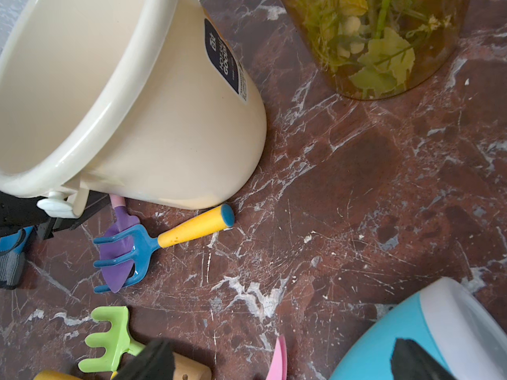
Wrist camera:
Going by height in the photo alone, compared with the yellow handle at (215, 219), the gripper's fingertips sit lower.
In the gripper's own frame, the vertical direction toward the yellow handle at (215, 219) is down.
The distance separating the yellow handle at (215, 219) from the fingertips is 21.6 cm.
